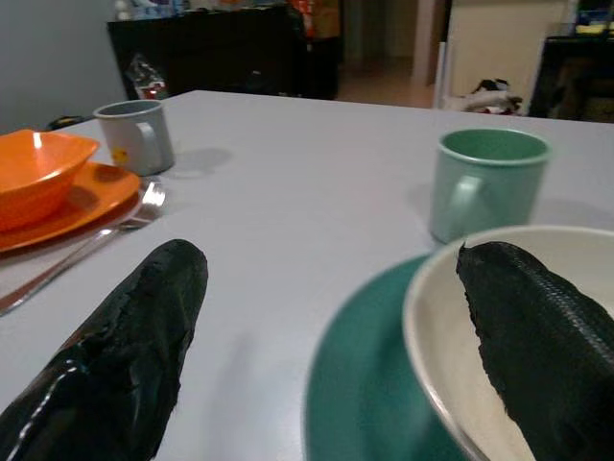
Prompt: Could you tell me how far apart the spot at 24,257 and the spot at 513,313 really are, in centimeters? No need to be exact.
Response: About 41 centimeters.

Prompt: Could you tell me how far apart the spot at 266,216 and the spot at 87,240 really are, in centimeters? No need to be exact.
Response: About 17 centimeters.

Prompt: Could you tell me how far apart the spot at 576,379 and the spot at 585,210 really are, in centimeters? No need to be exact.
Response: About 36 centimeters.

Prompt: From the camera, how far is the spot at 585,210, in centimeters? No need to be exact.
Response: 35 centimeters, roughly.

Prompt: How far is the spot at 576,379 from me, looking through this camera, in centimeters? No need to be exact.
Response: I'd say 6 centimeters.

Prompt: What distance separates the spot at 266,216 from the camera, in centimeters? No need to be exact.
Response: The depth is 39 centimeters.

